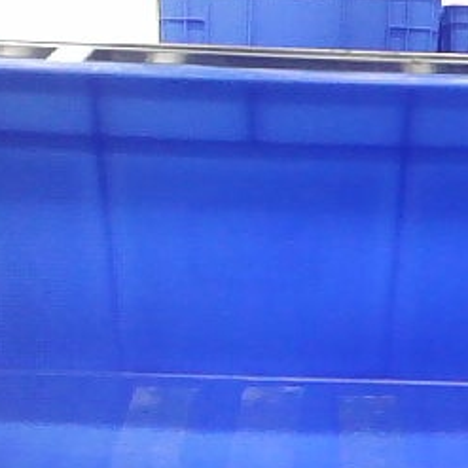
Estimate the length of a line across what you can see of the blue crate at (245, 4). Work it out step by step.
Physical size ≈ 34.0 cm
Edges: (160, 1), (440, 12)
Size in pixels = √((440 - 160)² + (12 - 1)²) = 280 px
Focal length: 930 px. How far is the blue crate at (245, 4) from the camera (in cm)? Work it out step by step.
Distance from the camera = focal length × physical size / size in pixels = 930 × 34.0 / 280 = 112.9 cm
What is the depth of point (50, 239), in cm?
42.4
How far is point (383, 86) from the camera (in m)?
0.389
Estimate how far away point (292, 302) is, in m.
0.439
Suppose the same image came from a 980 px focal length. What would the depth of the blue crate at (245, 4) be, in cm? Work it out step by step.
Distance from the camera = focal length × physical size / size in pixels = 980 × 34.0 / 280 = 119.0 cm
